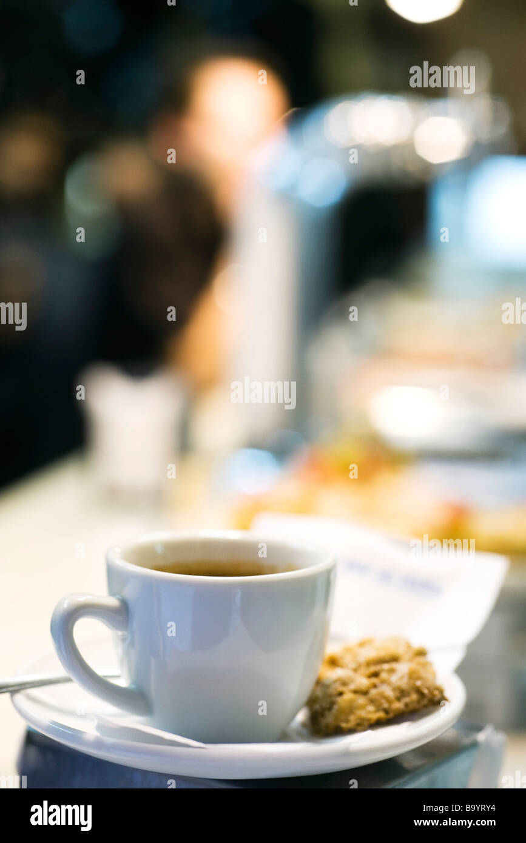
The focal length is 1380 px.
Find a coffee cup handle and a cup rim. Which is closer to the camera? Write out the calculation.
Coffee cup handle: pixel (73, 653), depth ~ 39.5 cm
Cup rim: pixel (216, 536), depth ~ 44.2 cm
Compare the depths: 39.5 < 44.2
Closer: coffee cup handle
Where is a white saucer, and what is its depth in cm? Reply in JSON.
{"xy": [221, 760], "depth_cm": 37.1}
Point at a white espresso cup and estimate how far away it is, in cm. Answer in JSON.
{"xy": [208, 632], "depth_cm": 39.0}
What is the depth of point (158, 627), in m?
0.395
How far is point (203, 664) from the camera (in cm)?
39.2
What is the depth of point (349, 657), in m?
0.427
